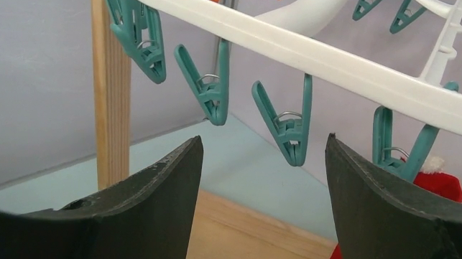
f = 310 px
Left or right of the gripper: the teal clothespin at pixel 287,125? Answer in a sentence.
To reach the teal clothespin at pixel 287,125, the hand has to go right.

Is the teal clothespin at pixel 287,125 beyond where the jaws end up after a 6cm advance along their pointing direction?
No.

